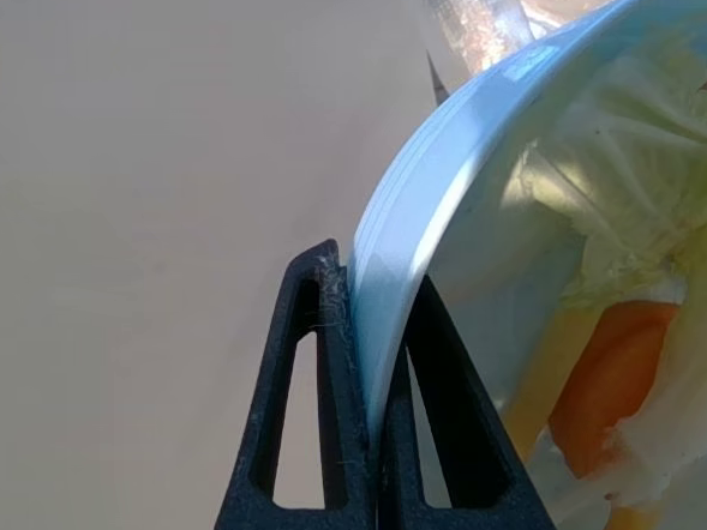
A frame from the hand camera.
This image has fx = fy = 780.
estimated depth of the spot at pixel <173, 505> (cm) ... 26.9
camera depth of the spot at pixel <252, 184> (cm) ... 32.6
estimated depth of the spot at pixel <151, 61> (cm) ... 27.5
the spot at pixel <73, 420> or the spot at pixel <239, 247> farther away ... spot at pixel <239, 247>
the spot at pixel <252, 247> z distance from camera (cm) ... 31.9
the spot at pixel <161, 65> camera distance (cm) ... 27.8
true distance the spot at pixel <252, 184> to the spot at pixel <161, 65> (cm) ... 6.6
